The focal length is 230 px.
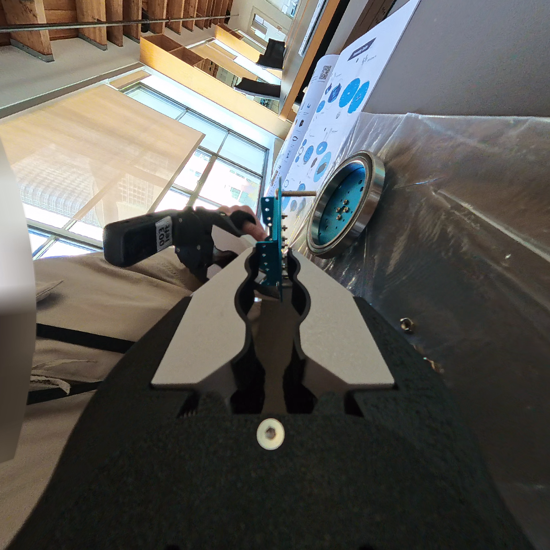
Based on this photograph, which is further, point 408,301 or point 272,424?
point 408,301

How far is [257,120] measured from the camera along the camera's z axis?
4253mm

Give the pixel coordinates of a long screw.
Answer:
(297, 193)

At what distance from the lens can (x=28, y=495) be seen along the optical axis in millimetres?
190

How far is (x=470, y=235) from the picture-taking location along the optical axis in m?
0.104

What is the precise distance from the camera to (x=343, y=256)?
19.2 cm

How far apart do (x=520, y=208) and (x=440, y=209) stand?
35mm

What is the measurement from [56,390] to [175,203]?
9.077ft

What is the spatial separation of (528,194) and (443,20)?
17.9 cm

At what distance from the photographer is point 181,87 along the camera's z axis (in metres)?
3.981

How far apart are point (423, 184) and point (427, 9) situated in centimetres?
18.3

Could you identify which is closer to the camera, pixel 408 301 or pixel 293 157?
pixel 408 301

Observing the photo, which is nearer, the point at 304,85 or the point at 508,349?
the point at 508,349

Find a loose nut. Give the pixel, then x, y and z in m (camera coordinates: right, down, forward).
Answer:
(405, 324), at (0.067, 0.025, 0.119)

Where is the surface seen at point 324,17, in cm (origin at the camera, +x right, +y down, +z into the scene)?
(15.5, -81.5, 72.9)

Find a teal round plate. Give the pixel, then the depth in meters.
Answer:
[276, 226], 0.123 meters

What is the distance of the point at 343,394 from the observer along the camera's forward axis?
63 millimetres

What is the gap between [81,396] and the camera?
0.815ft

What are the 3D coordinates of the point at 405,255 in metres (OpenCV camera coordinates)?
(0.076, -0.011, 0.134)

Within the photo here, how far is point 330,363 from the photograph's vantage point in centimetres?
6.9
